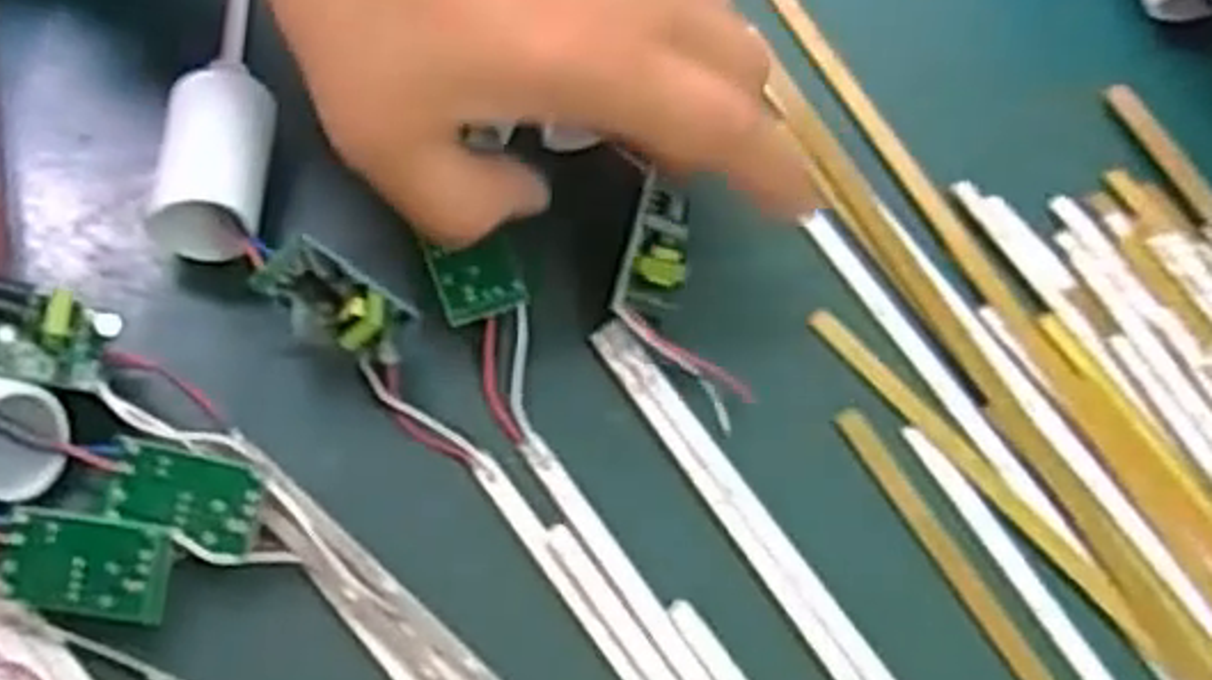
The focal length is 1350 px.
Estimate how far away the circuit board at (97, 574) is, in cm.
30.8
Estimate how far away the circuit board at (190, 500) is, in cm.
31.3
